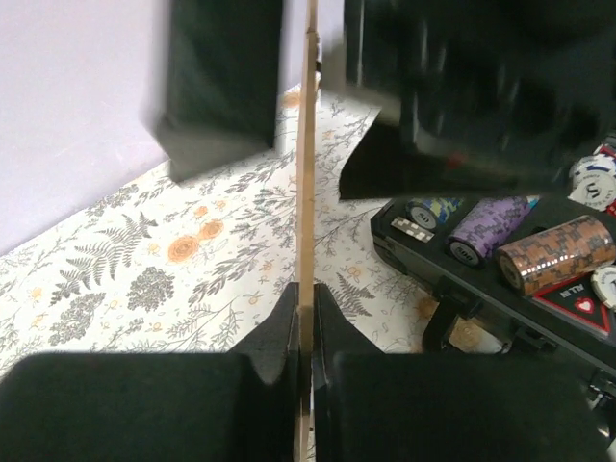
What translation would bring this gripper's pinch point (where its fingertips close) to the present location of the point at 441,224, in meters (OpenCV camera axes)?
(0.117, -0.026, 0.215)

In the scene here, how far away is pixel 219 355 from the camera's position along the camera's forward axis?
0.112 feet

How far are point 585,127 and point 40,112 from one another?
0.57 m

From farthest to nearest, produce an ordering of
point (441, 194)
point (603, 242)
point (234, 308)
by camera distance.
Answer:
point (234, 308)
point (603, 242)
point (441, 194)

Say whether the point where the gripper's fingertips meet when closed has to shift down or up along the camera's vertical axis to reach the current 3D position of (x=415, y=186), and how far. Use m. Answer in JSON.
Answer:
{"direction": "up", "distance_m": 0.036}

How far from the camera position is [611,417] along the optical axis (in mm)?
260

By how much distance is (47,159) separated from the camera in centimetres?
53.7

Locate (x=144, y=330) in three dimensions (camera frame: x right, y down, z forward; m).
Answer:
(-0.172, 0.105, 0.437)

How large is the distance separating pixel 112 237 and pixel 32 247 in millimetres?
126

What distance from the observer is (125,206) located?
1.886 ft

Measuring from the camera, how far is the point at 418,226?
361 millimetres

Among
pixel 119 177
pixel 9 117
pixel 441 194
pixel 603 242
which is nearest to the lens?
pixel 441 194

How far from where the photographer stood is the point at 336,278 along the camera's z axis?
0.42 m

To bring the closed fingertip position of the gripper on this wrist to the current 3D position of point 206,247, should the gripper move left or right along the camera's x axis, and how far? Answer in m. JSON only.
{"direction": "left", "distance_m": 0.120}

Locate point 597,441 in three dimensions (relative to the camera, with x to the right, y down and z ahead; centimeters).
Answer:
(2.1, 1.5, 2.9)

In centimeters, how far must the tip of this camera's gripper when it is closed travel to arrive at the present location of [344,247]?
29.4

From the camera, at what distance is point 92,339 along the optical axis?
17.59 inches

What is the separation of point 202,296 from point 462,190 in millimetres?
363

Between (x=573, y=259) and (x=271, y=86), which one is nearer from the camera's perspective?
(x=271, y=86)

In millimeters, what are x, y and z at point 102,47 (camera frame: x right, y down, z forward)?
(-245, -219, 497)

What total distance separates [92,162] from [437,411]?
62.9cm

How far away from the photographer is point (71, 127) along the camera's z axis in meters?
0.53

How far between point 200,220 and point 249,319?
0.16 metres

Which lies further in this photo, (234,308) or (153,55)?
(153,55)

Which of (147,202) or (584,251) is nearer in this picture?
(584,251)

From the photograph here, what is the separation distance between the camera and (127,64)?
20.62 inches

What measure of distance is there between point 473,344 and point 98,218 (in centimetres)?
49.8
